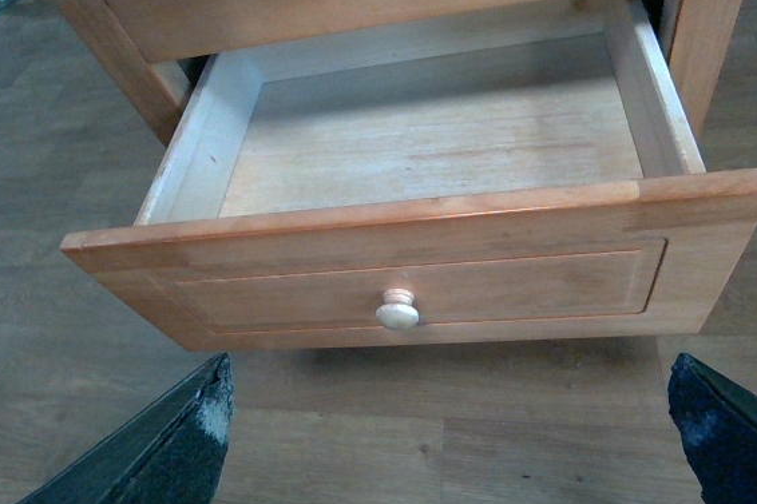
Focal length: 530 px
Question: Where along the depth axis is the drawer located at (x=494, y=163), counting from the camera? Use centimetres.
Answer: approximately 41.9cm

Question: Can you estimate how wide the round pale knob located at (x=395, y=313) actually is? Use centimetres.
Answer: approximately 2.2cm

